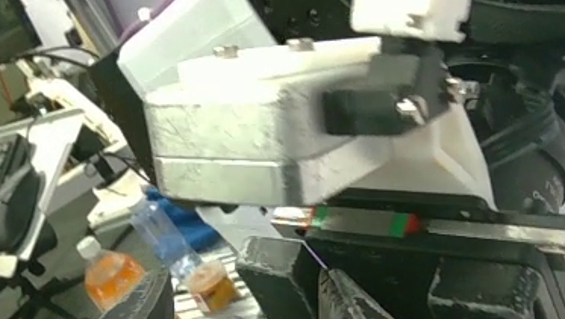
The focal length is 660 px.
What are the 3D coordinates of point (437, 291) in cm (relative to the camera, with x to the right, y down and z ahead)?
(3.5, 3.0, 15.0)

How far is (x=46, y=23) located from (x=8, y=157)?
171mm

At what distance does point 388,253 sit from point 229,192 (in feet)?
0.175

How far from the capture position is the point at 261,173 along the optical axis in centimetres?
12.2

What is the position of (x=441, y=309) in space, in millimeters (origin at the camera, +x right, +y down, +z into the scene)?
(36, 34, 149)

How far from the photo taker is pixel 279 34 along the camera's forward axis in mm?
267

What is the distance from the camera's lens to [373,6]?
0.439 ft

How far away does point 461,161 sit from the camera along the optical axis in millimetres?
152

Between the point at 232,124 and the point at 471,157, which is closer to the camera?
the point at 232,124

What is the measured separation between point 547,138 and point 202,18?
0.178 meters

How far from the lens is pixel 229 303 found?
996mm

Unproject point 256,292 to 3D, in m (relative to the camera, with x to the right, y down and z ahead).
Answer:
(-0.007, 0.038, 0.184)

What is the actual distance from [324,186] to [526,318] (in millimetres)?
55

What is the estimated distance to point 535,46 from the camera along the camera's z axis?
0.195 m

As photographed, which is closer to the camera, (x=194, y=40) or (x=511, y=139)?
(x=511, y=139)

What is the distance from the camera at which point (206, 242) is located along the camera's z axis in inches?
45.46

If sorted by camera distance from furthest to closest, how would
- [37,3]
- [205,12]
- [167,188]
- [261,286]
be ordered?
[37,3]
[205,12]
[261,286]
[167,188]

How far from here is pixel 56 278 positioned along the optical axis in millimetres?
3123

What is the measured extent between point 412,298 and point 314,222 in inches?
1.28

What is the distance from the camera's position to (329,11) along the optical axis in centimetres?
23.3

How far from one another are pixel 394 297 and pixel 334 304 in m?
0.058

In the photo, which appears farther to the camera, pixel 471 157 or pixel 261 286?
pixel 261 286

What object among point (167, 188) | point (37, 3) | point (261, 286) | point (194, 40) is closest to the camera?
point (167, 188)
